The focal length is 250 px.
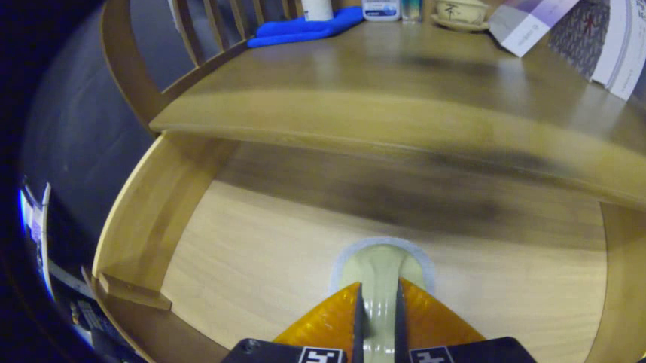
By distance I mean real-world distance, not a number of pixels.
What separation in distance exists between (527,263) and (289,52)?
1.193ft

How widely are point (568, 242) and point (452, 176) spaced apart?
0.16 m

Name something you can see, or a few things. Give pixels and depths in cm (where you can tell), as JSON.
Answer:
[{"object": "drawer", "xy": [252, 259], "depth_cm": 23.7}, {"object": "folded blue cloth", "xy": [306, 30], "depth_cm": 26.5}, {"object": "flat box", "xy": [543, 9]}, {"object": "saucer", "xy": [463, 27], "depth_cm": 23.0}, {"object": "table", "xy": [418, 75], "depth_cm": 16.7}]

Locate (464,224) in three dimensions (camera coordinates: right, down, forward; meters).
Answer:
(0.132, 0.047, 0.203)

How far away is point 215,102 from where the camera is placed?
0.21 meters

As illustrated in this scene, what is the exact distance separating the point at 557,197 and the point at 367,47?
28.9 centimetres

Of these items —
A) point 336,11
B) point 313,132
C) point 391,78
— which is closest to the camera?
point 313,132

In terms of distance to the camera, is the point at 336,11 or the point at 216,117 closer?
the point at 216,117

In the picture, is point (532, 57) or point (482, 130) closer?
point (482, 130)

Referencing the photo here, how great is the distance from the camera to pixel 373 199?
0.802ft

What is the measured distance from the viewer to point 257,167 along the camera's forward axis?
1.006ft

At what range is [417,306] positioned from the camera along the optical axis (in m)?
0.10

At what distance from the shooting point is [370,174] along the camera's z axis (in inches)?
10.33

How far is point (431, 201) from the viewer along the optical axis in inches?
8.91

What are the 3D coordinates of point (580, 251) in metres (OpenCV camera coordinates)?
(0.264, 0.085, 0.140)

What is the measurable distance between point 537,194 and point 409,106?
0.649ft

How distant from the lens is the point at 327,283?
0.21 metres

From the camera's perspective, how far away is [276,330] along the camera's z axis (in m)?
0.19
